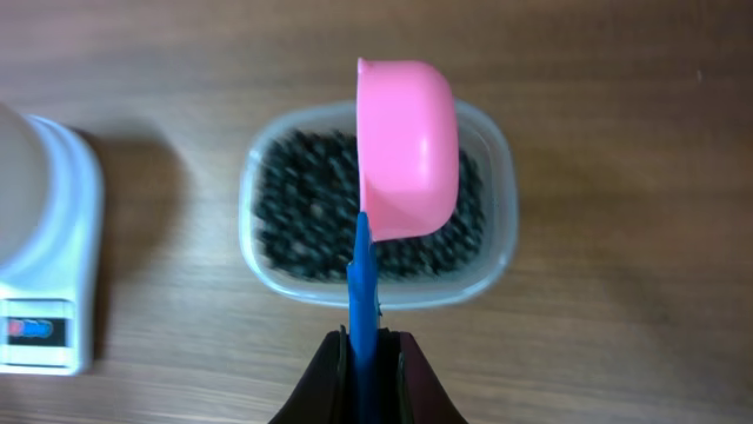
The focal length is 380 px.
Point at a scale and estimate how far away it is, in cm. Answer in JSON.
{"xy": [51, 174], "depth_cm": 29.9}
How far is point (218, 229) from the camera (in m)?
0.32
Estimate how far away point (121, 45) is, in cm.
36.2
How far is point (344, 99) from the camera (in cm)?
31.2
